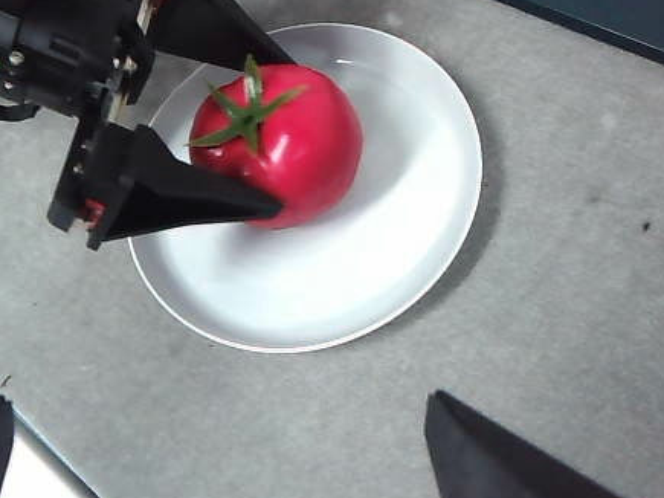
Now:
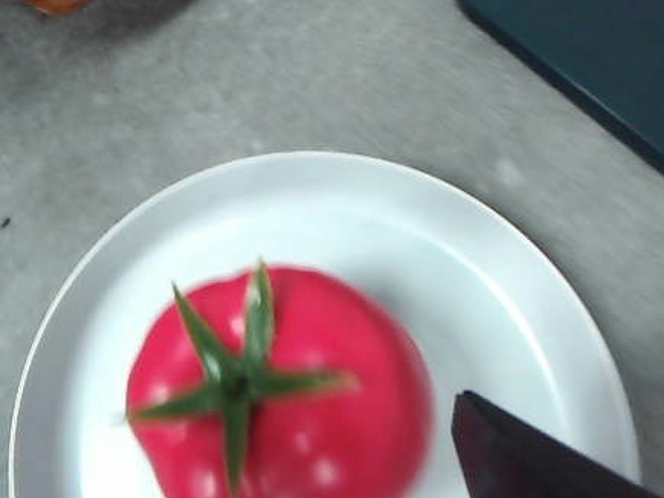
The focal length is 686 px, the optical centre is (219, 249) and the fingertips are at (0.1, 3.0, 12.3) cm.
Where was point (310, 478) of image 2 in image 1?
[290, 154]
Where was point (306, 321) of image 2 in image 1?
[278, 81]
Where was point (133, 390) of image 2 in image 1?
[193, 137]
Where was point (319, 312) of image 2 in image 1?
[285, 77]
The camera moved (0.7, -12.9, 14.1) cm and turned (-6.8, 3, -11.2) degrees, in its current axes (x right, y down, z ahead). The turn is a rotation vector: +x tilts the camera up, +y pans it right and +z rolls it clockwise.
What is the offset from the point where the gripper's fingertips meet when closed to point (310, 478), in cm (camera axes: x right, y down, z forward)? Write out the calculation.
Match in image 1: (290, 154)
Lens distortion: small
With the camera's turn undone = (290, 154) rotated by (6.8, -3, 11.2) degrees = (281, 83)
Parallax in y = 83 - 478 = -395 px
Pixels from centre = 83 - 249 = -166 px
Depth = (focal length * move down - pixels from centre * move ahead) / parallax = (686 * (-12.9) - (-166) * 14.1) / (-395) = (-8849.4 - (-2340.6)) / (-395) = -6508.8 / (-395) = 16.5 cm
Right of the camera = (x - centre x) * depth / focal length = (310 - 219) * 16.5 / 686 = 2.2 cm
Down from the camera = (y - centre y) * depth / focal length = (478 - 249) * 16.5 / 686 = 5.5 cm
From the fingertips = (right, down, depth) - fingertips = (2.2, 5.5, 16.5) - (0.1, 3.0, 12.3) = (2.1, 2.5, 4.2) cm
Between the fingers? no
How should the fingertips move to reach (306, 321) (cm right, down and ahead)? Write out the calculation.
Match in image 1: (278, 81)
Lens distortion: small
With the camera's turn undone = (278, 81) rotated by (6.8, -3, 11.2) degrees = (284, 5)
Parallax in y = 5 - 321 = -316 px
Pixels from centre = 5 - 249 = -244 px
Depth = (focal length * move down - pixels from centre * move ahead) / parallax = (686 * (-12.9) - (-244) * 14.1) / (-316) = (-8849.4 - (-3440.4)) / (-316) = -5409 / (-316) = 17.1 cm
Right of the camera = (x - centre x) * depth / focal length = (306 - 219) * 17.1 / 686 = 2.2 cm
Down from the camera = (y - centre y) * depth / focal length = (321 - 249) * 17.1 / 686 = 1.8 cm
From the fingertips = (right, down, depth) - fingertips = (2.2, 1.8, 17.1) - (0.1, 3.0, 12.3) = (2.1, -1.2, 4.8) cm
Between the fingers? no
